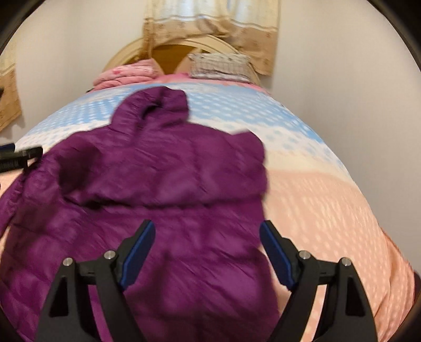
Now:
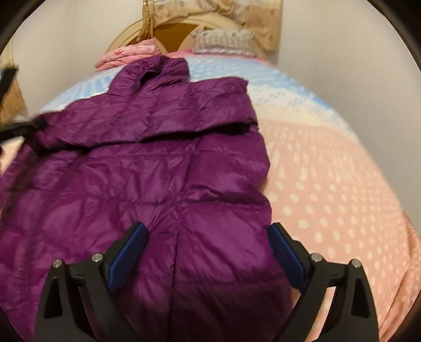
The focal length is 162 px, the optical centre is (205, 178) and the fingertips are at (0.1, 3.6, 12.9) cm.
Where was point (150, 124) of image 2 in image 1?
[155, 185]
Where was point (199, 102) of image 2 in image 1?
[206, 162]
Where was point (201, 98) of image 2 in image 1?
[208, 156]
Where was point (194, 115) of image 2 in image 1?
[200, 179]
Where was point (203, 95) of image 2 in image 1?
[208, 152]
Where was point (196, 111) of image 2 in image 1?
[201, 174]
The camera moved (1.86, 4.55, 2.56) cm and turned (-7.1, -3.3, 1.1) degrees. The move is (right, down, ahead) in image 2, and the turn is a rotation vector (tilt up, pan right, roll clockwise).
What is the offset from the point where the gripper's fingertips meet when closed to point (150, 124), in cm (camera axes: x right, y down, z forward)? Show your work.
In image 1: (155, 185)
Lens distortion: too large to triangulate
Estimated depth ≈ 16.7 cm
Right of the camera ≈ -6.3 cm
Down from the camera ≈ -6.1 cm
From the fingertips = (right, down, depth) − fingertips = (-6.3, -6.1, 16.7) − (0.1, 3.6, 12.9) = (-6.4, -9.7, 3.8) cm
Between the fingers? no
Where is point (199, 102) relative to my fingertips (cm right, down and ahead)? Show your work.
In image 1: (206, 162)
Lens distortion: too large to triangulate
Estimated depth ≈ 19.1 cm
Right of the camera ≈ -0.9 cm
Down from the camera ≈ -9.7 cm
From the fingertips = (right, down, depth) − fingertips = (-0.9, -9.7, 19.1) − (0.1, 3.6, 12.9) = (-1.0, -13.3, 6.2) cm
Between the fingers? no
